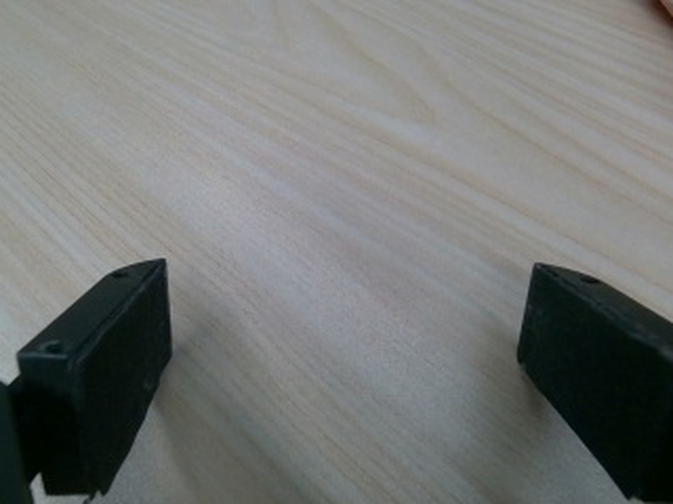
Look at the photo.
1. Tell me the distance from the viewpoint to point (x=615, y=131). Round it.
14 cm
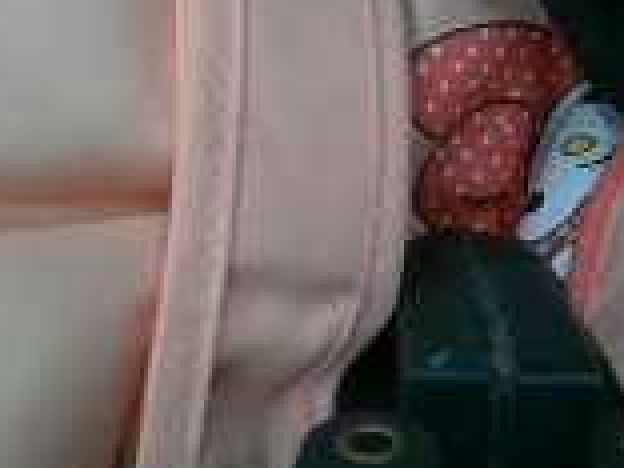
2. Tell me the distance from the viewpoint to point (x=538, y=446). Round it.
8 cm
